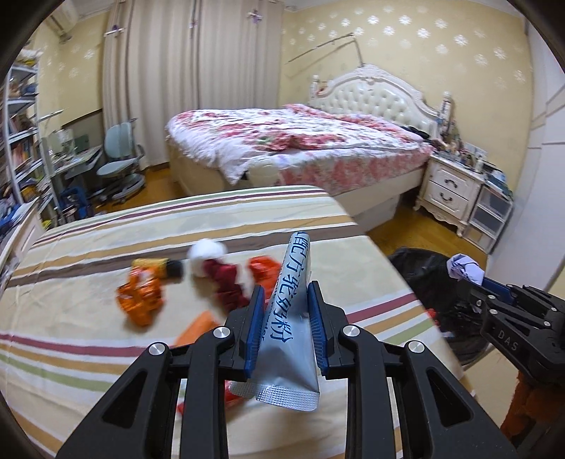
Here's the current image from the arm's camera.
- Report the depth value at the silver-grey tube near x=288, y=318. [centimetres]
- 9.7 centimetres.
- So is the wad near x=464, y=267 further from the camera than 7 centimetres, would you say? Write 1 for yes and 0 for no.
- 1
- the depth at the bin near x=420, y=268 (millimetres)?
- 395 millimetres.
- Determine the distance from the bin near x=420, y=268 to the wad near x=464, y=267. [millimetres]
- 263 millimetres.
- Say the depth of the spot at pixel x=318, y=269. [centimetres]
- 25.8 centimetres.
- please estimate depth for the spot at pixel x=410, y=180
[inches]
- 55.6 inches.
